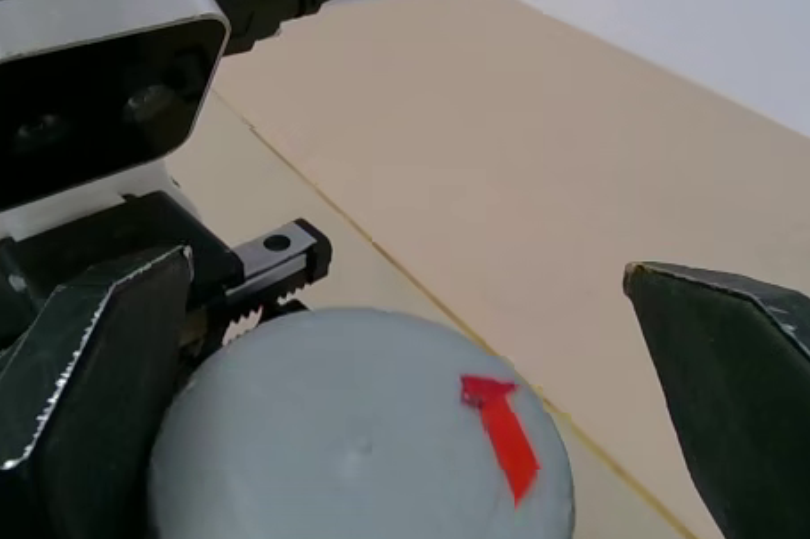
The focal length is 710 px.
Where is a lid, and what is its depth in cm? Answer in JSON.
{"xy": [362, 472], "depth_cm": 7.6}
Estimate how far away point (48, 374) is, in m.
0.06
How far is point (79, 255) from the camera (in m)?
0.13
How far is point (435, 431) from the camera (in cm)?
8.1
